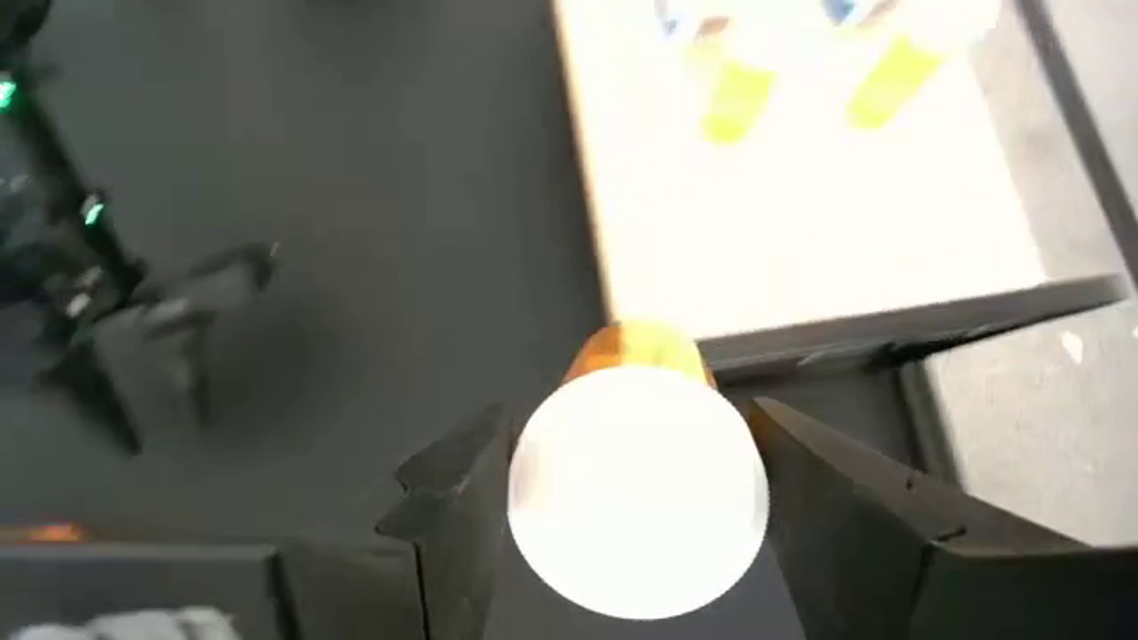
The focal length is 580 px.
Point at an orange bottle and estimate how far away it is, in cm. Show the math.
Location: (635, 479)
Edges: (521, 553), (737, 412)
Apparent size = √((737 - 521)² + (553 - 412)²) = 258 px
Real size ≈ 4.4 cm
Depth = focal length × real size / apparent size = 580 × 4.4 / 258 = 9.9 cm
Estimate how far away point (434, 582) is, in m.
0.063
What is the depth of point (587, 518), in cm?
9.5
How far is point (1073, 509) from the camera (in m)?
1.151
